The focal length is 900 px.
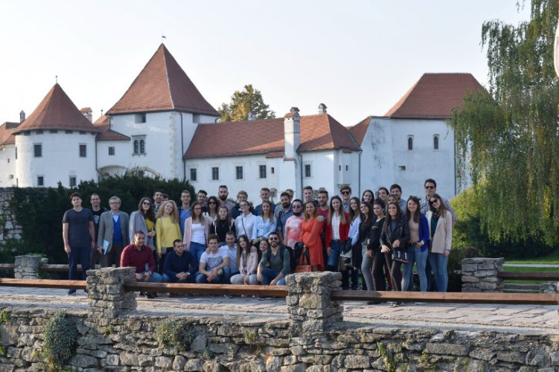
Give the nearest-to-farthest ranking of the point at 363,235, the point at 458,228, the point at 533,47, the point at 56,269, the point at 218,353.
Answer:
the point at 218,353 < the point at 363,235 < the point at 56,269 < the point at 533,47 < the point at 458,228

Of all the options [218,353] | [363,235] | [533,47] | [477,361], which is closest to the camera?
[477,361]

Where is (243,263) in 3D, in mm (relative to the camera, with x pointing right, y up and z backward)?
(-558, -1178, -13694)

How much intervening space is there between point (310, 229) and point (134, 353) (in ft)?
10.9

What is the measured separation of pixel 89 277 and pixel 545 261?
79.9ft

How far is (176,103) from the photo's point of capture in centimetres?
7323

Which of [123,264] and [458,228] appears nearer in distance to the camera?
[123,264]

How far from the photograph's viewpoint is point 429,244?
498 inches

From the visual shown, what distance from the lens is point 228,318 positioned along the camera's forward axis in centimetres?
1093

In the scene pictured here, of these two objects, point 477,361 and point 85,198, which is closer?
point 477,361

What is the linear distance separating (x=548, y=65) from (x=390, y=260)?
13466 millimetres

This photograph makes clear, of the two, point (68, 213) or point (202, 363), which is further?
point (68, 213)

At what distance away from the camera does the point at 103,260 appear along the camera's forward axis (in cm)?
1498

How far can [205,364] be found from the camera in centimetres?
1085

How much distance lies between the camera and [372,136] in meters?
72.5

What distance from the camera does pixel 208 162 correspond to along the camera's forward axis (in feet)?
238

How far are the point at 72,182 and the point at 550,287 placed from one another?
60.4 metres

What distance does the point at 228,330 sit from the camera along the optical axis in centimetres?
1072

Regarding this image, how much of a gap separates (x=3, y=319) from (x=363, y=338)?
5.55m

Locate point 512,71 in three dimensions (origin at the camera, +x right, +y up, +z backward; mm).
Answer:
(6475, 3196, -24942)

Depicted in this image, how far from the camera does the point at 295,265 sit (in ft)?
43.9

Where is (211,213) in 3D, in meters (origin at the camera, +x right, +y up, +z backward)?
(-1.17, -0.48, -15.32)

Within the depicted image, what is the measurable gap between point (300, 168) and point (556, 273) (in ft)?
188
